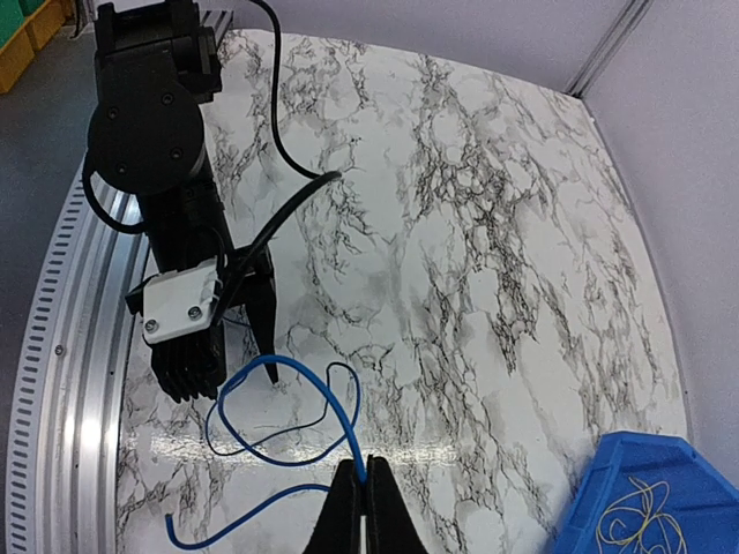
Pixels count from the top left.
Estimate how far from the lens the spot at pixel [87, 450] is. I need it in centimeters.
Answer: The image puts the spot at pixel [87, 450] at a depth of 27.8 centimetres.
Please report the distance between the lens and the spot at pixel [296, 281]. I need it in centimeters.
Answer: The camera sees the spot at pixel [296, 281] at a depth of 39.2 centimetres.
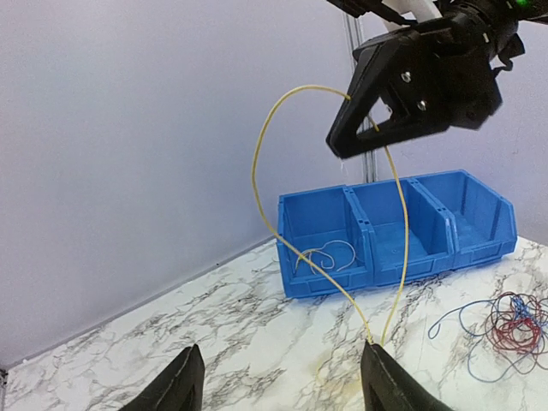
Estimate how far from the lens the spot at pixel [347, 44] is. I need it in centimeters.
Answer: The image puts the spot at pixel [347, 44] at a depth of 72.2 centimetres.
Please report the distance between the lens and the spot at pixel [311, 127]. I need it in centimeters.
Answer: The camera sees the spot at pixel [311, 127] at a depth of 73.0 centimetres.
